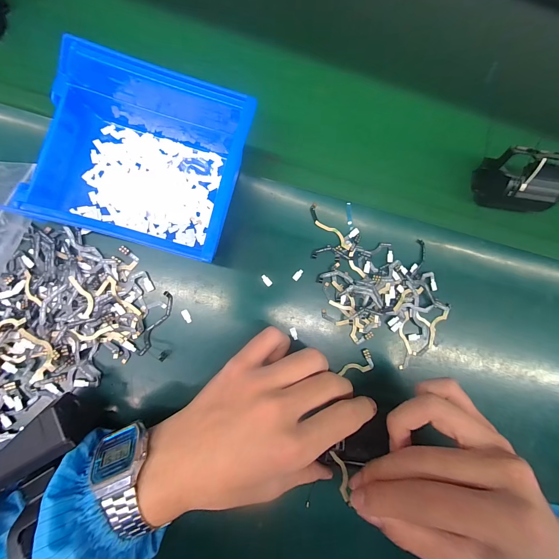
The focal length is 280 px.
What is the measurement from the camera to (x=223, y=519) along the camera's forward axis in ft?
0.865

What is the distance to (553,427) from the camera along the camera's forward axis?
0.895 ft

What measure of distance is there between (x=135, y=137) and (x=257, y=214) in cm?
11.7

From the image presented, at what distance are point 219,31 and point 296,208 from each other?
0.199 m

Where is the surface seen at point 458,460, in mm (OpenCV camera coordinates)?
(105, 106, 168)

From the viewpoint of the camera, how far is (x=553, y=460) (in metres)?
0.269

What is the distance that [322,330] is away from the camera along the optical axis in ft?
0.804

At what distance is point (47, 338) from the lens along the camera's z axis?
0.681 ft

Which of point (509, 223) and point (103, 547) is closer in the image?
point (103, 547)

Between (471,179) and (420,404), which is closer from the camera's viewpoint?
(420,404)

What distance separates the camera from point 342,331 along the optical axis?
0.246 metres

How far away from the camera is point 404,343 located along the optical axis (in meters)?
0.253

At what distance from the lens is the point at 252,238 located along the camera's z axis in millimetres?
237

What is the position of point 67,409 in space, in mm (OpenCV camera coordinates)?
(-140, 86, 184)

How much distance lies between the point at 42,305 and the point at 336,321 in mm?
230

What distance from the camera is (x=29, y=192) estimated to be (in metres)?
0.183

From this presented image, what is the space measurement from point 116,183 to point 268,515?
0.331 meters

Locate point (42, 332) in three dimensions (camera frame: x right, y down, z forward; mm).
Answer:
(-177, 40, 206)

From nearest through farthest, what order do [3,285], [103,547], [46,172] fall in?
[103,547] → [46,172] → [3,285]

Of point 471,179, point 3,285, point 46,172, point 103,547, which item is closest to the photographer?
point 103,547

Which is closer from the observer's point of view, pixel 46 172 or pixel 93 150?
pixel 46 172

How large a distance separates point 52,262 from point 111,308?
56 mm

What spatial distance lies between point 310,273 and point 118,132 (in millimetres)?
197
